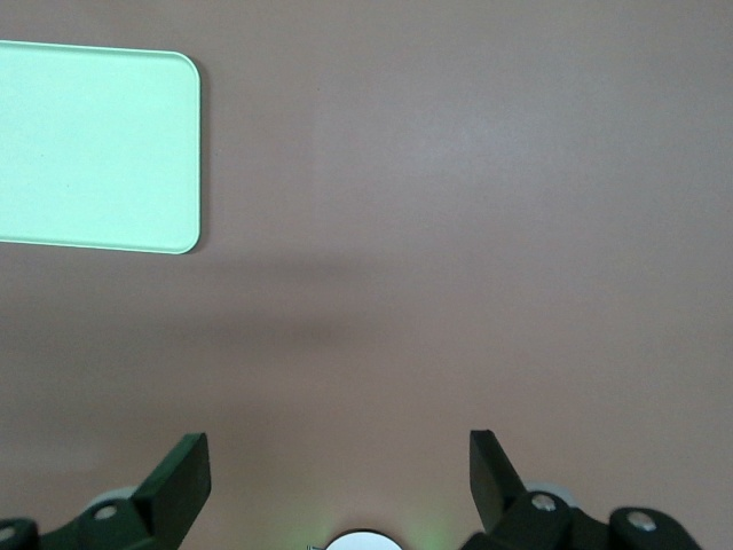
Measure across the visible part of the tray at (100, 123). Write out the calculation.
Actual size ~ 26.8 cm
Edges: (100, 47), (100, 248)
Size in the image = 248 - 47 = 201 px
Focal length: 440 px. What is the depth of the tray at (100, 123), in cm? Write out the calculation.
Distance from the camera = focal length * actual size / size in the image = 440 * 26.8 / 201 = 58.7 cm
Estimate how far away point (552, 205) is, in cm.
59.2
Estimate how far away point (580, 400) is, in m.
0.639
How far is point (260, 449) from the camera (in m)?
0.676
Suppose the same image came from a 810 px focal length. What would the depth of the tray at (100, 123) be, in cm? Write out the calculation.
Distance from the camera = focal length * actual size / size in the image = 810 * 26.8 / 201 = 108.0 cm
